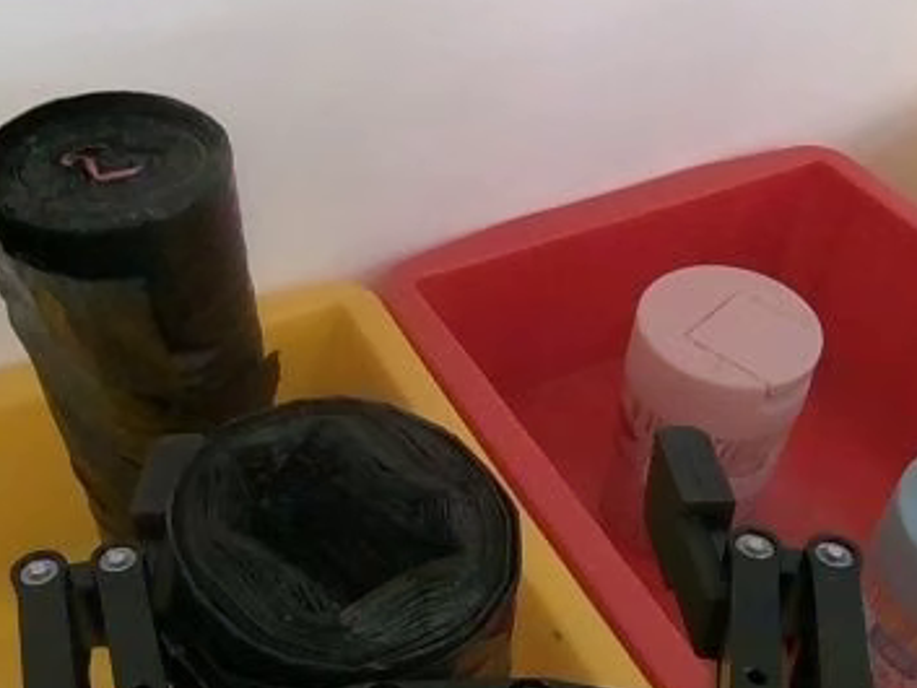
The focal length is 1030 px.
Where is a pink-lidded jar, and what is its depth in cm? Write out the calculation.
Location: (723, 349)
Opposite edges: (625, 391), (787, 430)
Size in the image = √((787 - 625)² + (430 - 391)²) = 167 px
Physical size ≈ 4.6 cm
Depth = focal length × physical size / size in the image = 1030 × 4.6 / 167 = 28.4 cm
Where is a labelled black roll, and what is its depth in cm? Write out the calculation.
Location: (105, 190)
Opposite edges: (19, 336), (250, 285)
Size in the image = √((250 - 19)² + (336 - 285)²) = 237 px
Physical size ≈ 4.4 cm
Depth = focal length × physical size / size in the image = 1030 × 4.4 / 237 = 19.1 cm
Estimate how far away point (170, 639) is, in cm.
14.5
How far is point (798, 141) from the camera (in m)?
0.39
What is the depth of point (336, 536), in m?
0.15
